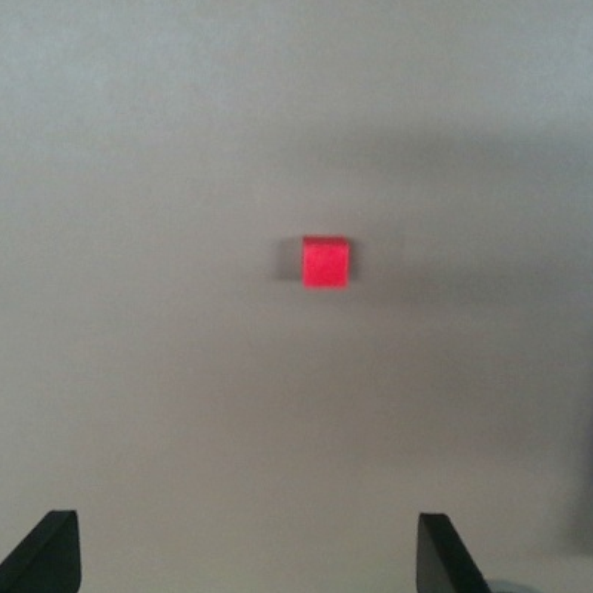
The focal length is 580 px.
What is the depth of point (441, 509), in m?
0.576
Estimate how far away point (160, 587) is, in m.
0.616
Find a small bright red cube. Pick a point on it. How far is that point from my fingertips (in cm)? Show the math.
Where the fingertips would meet: at (250, 549), depth ≈ 16.4 cm
Small bright red cube: at (322, 252), depth ≈ 44.5 cm
Forward = object depth − fingertip depth = 44.5 − 16.4 = 28.1 cm
Right of the fingertips ≈ 3.8 cm
Down from the fingertips ≈ -12.4 cm
Distance = √(forward² + right² + down²) = √(28.1² + 3.8² + (-12.4)²) = 30.9 cm
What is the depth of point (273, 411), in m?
0.534
